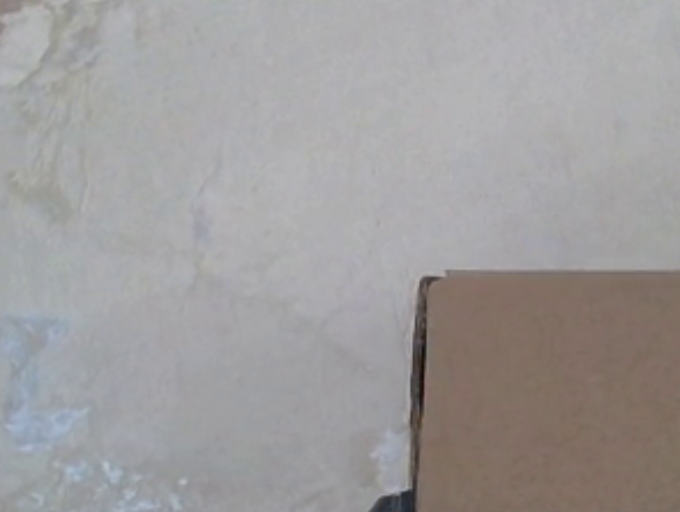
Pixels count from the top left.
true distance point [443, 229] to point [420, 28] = 9.7 cm
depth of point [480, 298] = 16.7 cm
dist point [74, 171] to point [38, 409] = 10.3 cm
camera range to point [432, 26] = 41.1 cm
